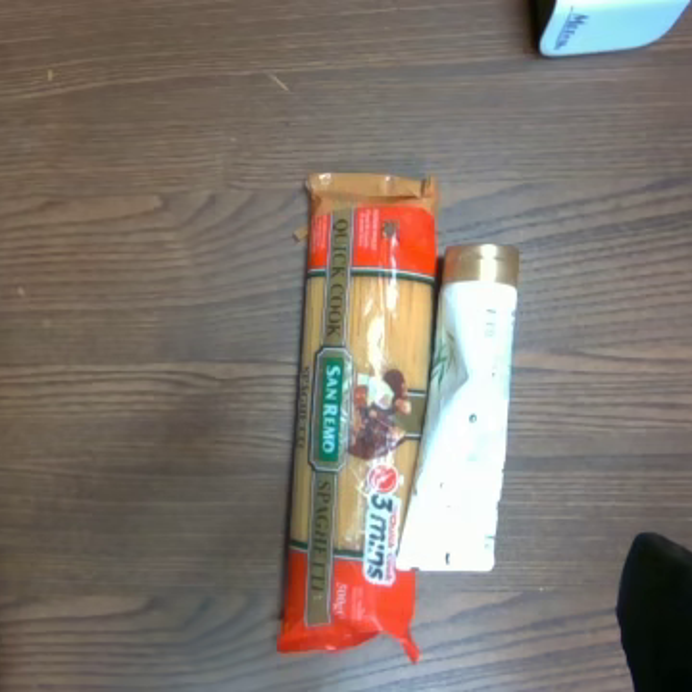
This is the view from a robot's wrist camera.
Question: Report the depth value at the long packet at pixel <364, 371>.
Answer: From the viewpoint of this photo, the long packet at pixel <364, 371> is 402 millimeters away.

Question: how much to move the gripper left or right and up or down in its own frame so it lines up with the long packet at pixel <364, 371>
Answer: To line the gripper up with the long packet at pixel <364, 371> in its own frame, it should move 55 millimeters right and 118 millimeters down.

